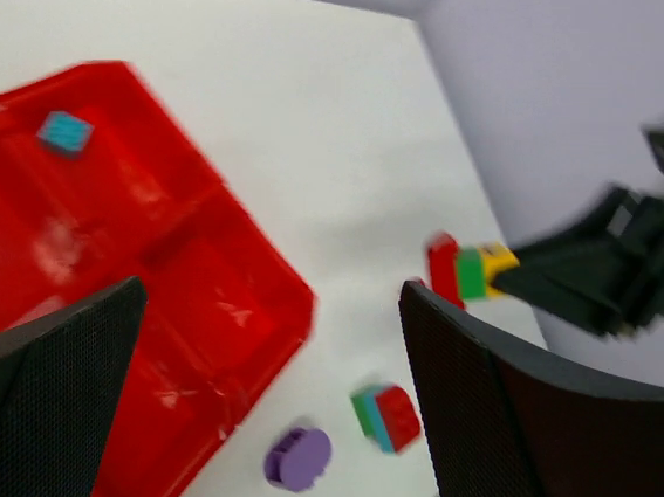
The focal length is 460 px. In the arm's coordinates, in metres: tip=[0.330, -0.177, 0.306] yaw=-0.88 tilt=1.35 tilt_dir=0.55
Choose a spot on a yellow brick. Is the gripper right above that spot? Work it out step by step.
Yellow brick: at (498, 257)
Where the gripper would land: (90, 377)
Error right in the picture ≈ 0.219 m
Error up in the picture ≈ 0.076 m
Picture right, in the arm's axes = (cos(yaw), sin(yaw)) = (cos(-0.88), sin(-0.88)) = (0.637, -0.771)
Picture up, in the arm's axes = (-sin(yaw), cos(yaw)) = (0.771, 0.637)
Move = error right × picture right + error up × picture up = 0.219 × (0.637, -0.771) + 0.076 × (0.771, 0.637) = (0.198, -0.120) m
Target = tip + move = (0.330, -0.177) + (0.198, -0.120) = (0.528, -0.297) m
Length of the move = √(0.198² + (-0.120)²) = 0.232 m
Lined up (within 0.02 m)? 0.232 ≥ 0.02, so no
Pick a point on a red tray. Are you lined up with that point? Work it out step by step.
Red tray: at (27, 228)
Where the gripper would land: (90, 377)
Error right in the picture ≈ -0.072 m
Error up in the picture ≈ 0.113 m
Picture right, in the arm's axes = (cos(yaw), sin(yaw)) = (cos(-0.88), sin(-0.88)) = (0.637, -0.771)
Picture up, in the arm's axes = (-sin(yaw), cos(yaw)) = (0.771, 0.637)
Move = error right × picture right + error up × picture up = -0.072 × (0.637, -0.771) + 0.113 × (0.771, 0.637) = (0.041, 0.127) m
Target = tip + move = (0.330, -0.177) + (0.041, 0.127) = (0.371, -0.050) m
Length of the move = √(0.041² + 0.127²) = 0.133 m
Lined up (within 0.02 m)? 0.133 ≥ 0.02, so no
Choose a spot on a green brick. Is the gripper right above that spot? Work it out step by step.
Green brick: at (470, 270)
Where the gripper would land: (90, 377)
Error right in the picture ≈ 0.207 m
Error up in the picture ≈ 0.068 m
Picture right, in the arm's axes = (cos(yaw), sin(yaw)) = (cos(-0.88), sin(-0.88)) = (0.637, -0.771)
Picture up, in the arm's axes = (-sin(yaw), cos(yaw)) = (0.771, 0.637)
Move = error right × picture right + error up × picture up = 0.207 × (0.637, -0.771) + 0.068 × (0.771, 0.637) = (0.184, -0.116) m
Target = tip + move = (0.330, -0.177) + (0.184, -0.116) = (0.514, -0.293) m
Length of the move = √(0.184² + (-0.116)²) = 0.218 m
Lined up (within 0.02 m)? 0.218 ≥ 0.02, so no
